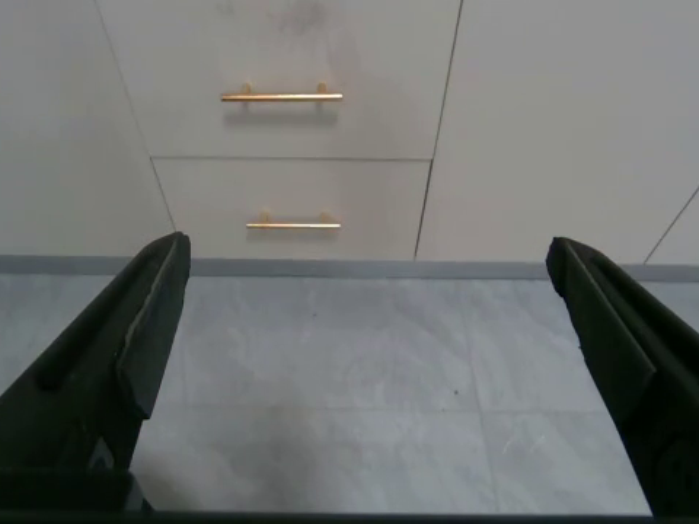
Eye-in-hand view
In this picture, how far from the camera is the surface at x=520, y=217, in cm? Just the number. 86.2
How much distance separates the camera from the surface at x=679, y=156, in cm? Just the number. 75.8
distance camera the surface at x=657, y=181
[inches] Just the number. 31.4
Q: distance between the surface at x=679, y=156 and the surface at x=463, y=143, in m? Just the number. 0.345
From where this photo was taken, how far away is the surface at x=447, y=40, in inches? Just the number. 24.3
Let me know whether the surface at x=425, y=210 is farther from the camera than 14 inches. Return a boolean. true
